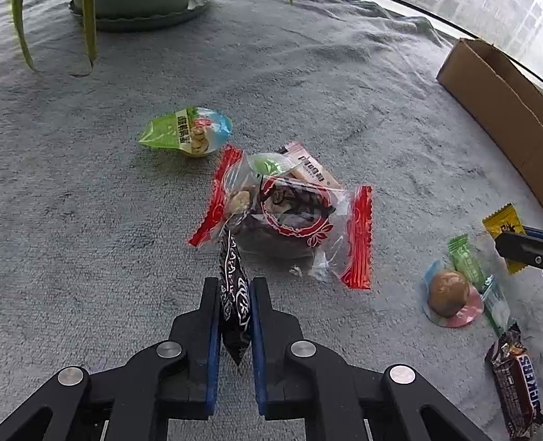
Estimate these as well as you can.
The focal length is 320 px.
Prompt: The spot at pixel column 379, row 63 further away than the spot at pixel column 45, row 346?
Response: Yes.

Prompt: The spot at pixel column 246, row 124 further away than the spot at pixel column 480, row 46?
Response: No.

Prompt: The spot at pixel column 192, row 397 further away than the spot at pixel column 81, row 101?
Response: No.

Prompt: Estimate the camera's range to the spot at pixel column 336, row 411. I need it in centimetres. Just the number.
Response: 5.5

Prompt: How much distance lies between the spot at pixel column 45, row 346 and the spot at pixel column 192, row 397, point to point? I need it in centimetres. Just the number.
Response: 8.8

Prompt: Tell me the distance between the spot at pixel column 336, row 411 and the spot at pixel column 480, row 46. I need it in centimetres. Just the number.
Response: 47.9

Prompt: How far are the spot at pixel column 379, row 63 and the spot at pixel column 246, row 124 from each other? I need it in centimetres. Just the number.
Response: 19.6

